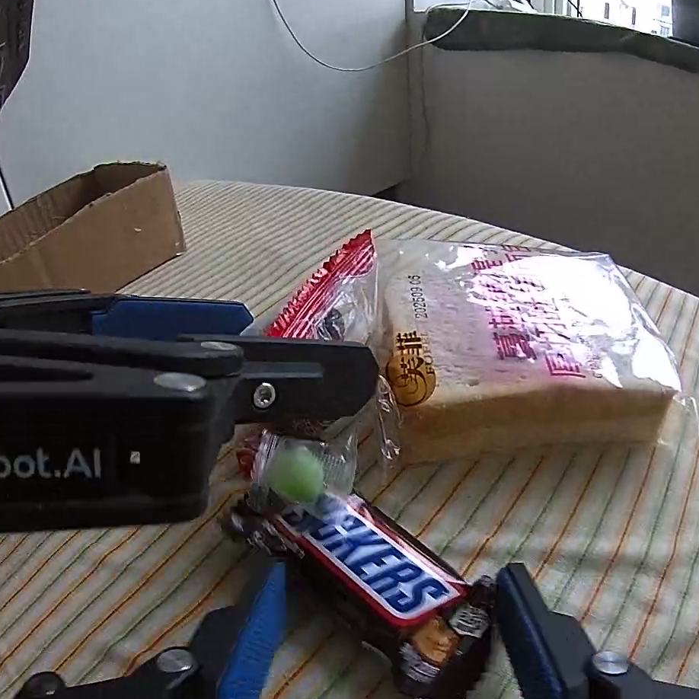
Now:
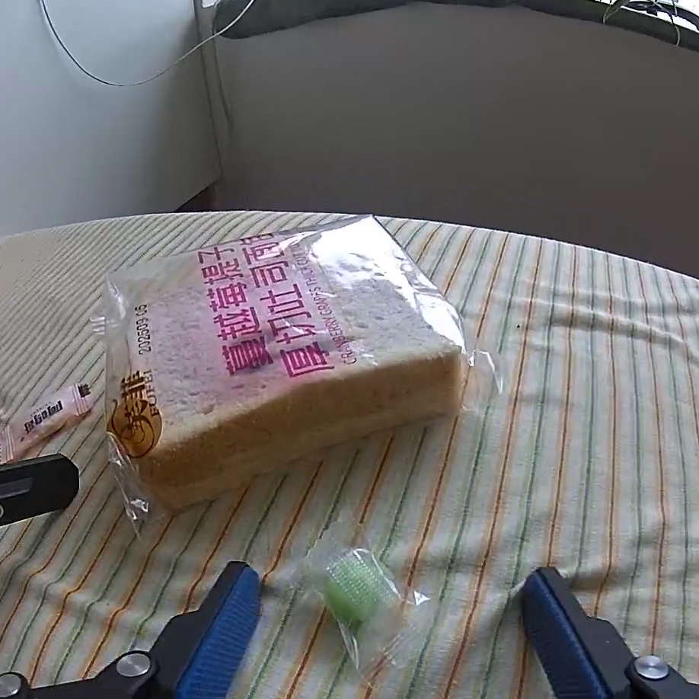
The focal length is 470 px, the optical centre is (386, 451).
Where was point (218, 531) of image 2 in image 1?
[446, 491]
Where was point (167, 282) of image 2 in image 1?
[432, 262]
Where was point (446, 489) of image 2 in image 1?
[643, 504]
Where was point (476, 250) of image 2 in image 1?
[674, 307]
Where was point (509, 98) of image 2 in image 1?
[696, 165]
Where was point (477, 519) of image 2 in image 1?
[663, 535]
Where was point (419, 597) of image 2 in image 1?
[612, 585]
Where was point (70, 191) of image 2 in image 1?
[270, 156]
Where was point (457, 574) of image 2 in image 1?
[643, 575]
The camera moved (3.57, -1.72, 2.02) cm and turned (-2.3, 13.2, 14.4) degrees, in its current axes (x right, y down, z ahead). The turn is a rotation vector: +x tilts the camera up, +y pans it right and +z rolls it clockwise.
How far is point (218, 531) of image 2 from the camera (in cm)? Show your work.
Match in image 1: (446, 491)
Lens distortion: too large to triangulate
Depth by eye: about 13.0 cm
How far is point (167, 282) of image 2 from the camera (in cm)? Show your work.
Match in image 1: (432, 262)
Lens distortion: too large to triangulate
Depth by eye: about 13.6 cm
